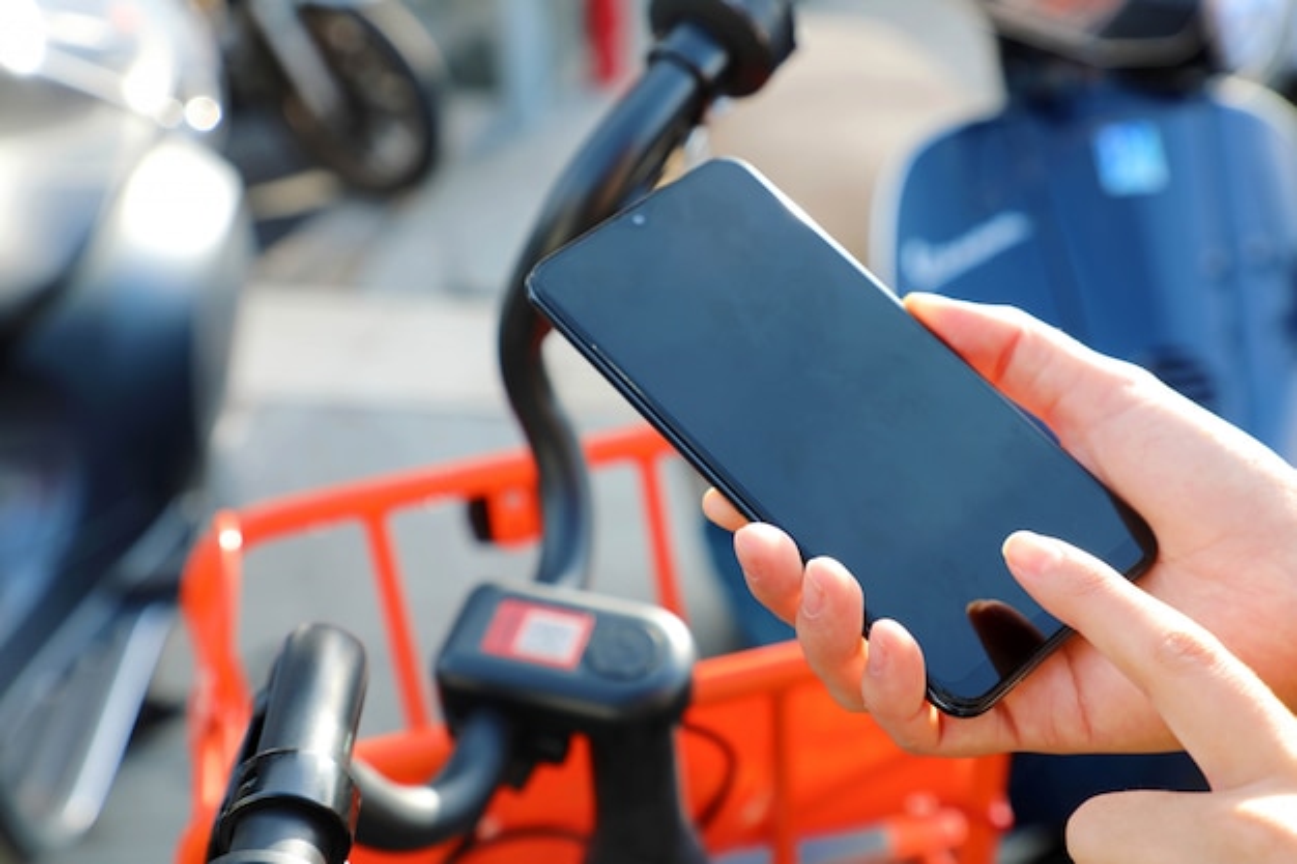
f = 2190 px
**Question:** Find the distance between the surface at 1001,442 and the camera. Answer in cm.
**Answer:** 55.2

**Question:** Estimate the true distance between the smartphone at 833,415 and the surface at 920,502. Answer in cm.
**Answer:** 3.1

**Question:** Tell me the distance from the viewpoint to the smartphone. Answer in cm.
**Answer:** 54.6

